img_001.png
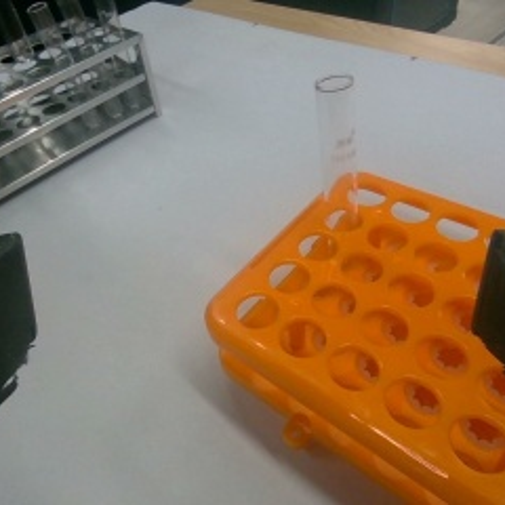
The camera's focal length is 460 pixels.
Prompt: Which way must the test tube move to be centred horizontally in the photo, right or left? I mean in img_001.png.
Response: Left

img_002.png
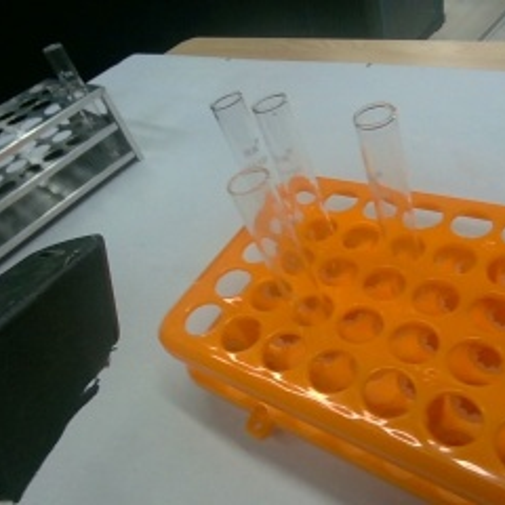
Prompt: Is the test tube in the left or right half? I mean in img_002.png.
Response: Right

